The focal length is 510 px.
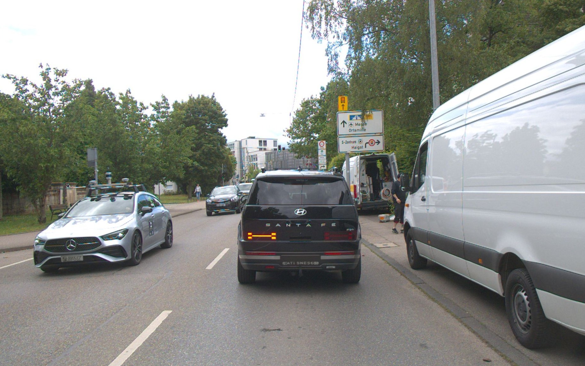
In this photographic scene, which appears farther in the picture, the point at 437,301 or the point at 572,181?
the point at 437,301

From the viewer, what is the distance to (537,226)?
4.37 m

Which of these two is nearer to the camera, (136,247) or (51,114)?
(136,247)

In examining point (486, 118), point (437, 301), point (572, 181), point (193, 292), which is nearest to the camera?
point (572, 181)

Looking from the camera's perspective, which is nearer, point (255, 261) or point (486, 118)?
point (486, 118)

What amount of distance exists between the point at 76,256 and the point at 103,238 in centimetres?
58

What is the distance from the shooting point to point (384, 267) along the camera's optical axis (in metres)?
9.42

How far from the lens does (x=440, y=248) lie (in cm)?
740

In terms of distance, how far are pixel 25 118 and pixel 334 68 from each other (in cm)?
1294

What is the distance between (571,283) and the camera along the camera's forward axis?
3.90 m

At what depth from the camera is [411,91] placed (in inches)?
750

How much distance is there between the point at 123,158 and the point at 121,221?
72.6ft

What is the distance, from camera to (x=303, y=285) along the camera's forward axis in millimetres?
7593

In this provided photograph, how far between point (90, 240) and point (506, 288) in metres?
7.67

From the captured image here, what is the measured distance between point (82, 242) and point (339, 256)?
535 centimetres

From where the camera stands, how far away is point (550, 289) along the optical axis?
4.21 metres

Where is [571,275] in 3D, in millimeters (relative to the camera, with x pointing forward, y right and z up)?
(3905, 2146, -675)

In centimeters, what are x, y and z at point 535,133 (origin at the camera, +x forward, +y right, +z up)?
(446, 214, 41)

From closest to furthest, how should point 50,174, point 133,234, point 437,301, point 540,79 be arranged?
point 540,79 < point 437,301 < point 133,234 < point 50,174

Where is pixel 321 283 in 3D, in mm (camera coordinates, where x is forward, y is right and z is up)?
(7842, 441, -1462)

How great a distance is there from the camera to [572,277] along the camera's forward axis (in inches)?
152

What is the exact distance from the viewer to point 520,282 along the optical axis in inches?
188

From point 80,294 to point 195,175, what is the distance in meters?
51.9
